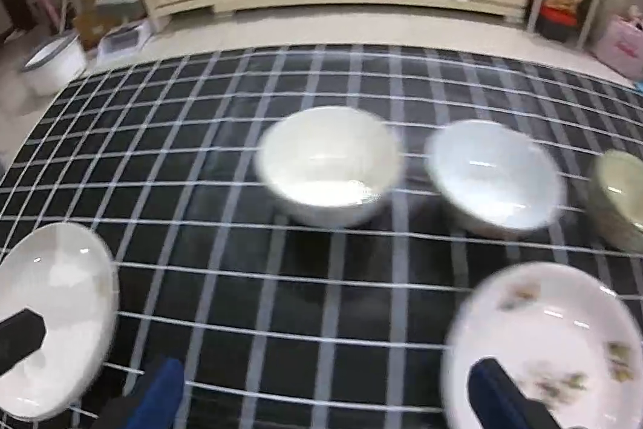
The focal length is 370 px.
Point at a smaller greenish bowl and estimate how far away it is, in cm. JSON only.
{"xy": [630, 200], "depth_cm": 29.2}
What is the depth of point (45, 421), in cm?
23.5
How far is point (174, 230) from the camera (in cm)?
32.4
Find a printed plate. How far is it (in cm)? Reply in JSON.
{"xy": [548, 360], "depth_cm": 24.1}
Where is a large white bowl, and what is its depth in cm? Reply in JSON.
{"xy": [329, 173], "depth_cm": 33.1}
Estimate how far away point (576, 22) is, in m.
1.161
